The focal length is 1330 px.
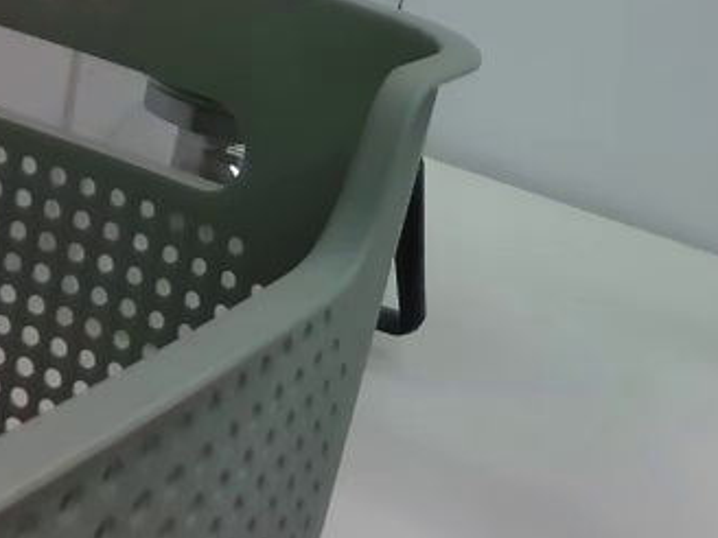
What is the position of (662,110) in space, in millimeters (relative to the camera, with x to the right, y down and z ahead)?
(202, -106, 875)

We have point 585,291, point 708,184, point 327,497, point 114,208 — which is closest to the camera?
point 327,497

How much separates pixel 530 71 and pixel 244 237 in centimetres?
57.3

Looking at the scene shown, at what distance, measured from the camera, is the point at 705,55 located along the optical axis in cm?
85.3

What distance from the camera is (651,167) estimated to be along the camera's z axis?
34.95 inches

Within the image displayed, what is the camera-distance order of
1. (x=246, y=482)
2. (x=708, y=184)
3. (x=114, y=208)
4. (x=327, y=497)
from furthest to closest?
(x=708, y=184)
(x=114, y=208)
(x=327, y=497)
(x=246, y=482)

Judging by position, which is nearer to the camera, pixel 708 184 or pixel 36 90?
pixel 36 90

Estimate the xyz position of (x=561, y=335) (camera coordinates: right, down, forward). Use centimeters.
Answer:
(10.3, 3.4, 67.9)

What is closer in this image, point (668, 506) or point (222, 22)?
point (222, 22)

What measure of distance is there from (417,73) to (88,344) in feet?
0.55

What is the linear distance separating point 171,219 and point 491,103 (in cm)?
57.5

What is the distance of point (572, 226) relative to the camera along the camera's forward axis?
85.8cm

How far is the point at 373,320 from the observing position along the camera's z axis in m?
0.32

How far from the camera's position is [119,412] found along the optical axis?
7.53 inches

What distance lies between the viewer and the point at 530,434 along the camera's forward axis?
1.865 feet

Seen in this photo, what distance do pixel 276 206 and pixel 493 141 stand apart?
1.921 feet

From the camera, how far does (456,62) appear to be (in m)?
0.29

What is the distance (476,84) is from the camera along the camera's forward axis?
92.5 cm

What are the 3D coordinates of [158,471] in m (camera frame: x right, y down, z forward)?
(-0.032, 0.033, 0.222)

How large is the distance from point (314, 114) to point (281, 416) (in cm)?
10.3

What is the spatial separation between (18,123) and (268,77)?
0.273 feet

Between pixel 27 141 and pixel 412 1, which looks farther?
pixel 412 1

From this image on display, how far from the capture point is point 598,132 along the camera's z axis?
2.944 feet
